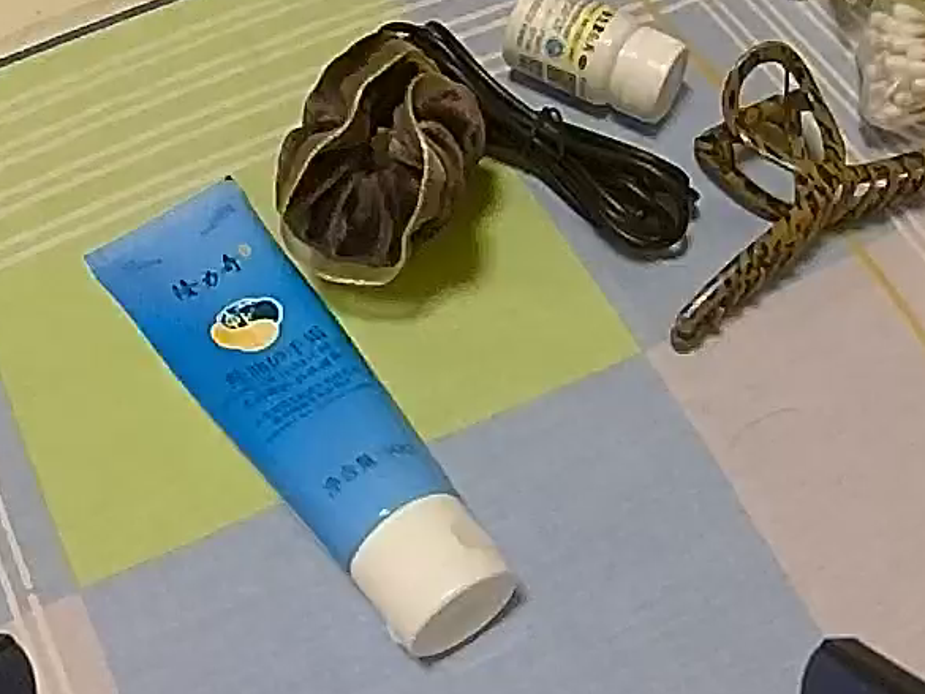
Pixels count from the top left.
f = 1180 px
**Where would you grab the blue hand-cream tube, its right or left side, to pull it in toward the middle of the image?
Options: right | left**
right

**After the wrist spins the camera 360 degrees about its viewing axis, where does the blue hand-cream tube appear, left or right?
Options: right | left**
left

